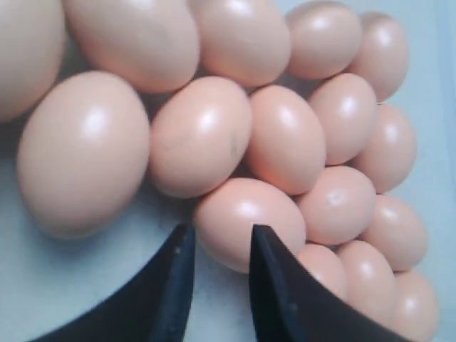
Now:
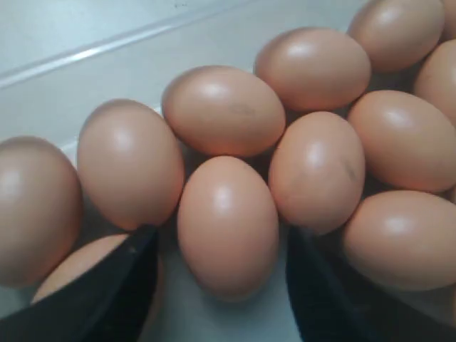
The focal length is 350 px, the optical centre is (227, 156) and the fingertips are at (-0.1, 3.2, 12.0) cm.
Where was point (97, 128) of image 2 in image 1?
out of view
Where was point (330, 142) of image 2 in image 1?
[227, 112]
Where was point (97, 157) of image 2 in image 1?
out of view
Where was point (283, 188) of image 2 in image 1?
[165, 137]
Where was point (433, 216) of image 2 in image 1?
[280, 212]
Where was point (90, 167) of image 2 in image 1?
out of view
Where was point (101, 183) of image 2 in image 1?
out of view
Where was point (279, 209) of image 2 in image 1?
[152, 158]
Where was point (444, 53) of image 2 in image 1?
[343, 82]
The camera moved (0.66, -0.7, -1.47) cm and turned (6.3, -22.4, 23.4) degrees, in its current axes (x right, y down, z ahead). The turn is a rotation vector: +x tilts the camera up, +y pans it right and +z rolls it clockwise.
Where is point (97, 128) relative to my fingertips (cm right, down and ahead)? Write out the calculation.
In image 1: out of view, so can't triangulate
Depth by eye ≈ 14.1 cm
Right of the camera = (x - centre x) · depth / focal length = (97 - 227) · 14.1 / 350 = -5.2 cm
Down from the camera = (y - centre y) · depth / focal length = (128 - 156) · 14.1 / 350 = -1.1 cm
From the fingertips = (right, down, depth) - fingertips = (-5.2, -1.1, 14.1) - (-0.1, 3.2, 12.0) = (-5.1, -4.3, 2.1) cm
Between the fingers? no
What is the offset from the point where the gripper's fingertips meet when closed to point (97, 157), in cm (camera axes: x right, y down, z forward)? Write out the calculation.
In image 1: out of view, so can't triangulate
Depth by eye ≈ 13.6 cm
Right of the camera = (x - centre x) · depth / focal length = (97 - 227) · 13.6 / 350 = -5.1 cm
Down from the camera = (y - centre y) · depth / focal length = (157 - 156) · 13.6 / 350 = 0.0 cm
From the fingertips = (right, down, depth) - fingertips = (-5.1, 0.0, 13.6) - (-0.1, 3.2, 12.0) = (-5.0, -3.2, 1.6) cm
Between the fingers? no
